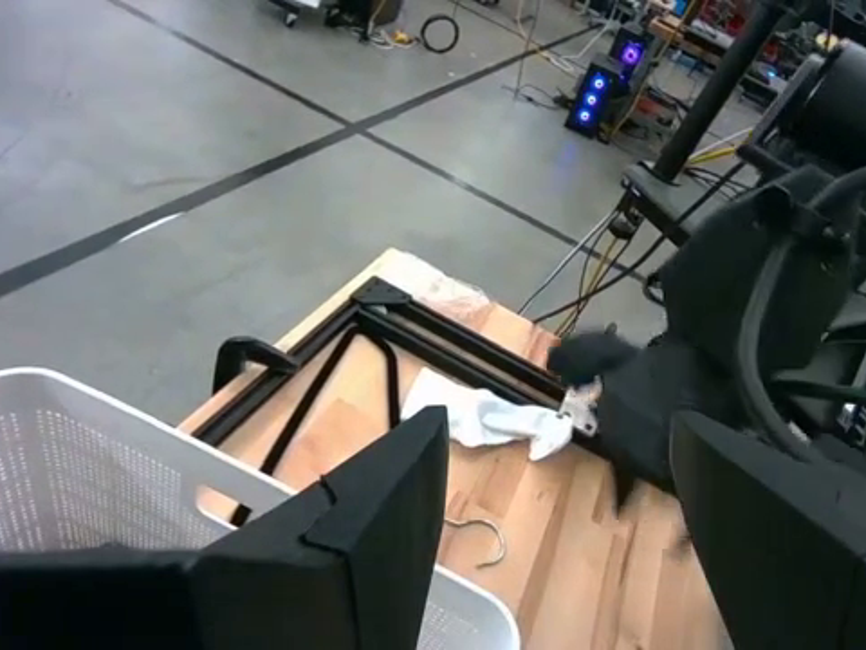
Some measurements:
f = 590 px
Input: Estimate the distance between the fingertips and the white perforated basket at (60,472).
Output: 43.4 centimeters
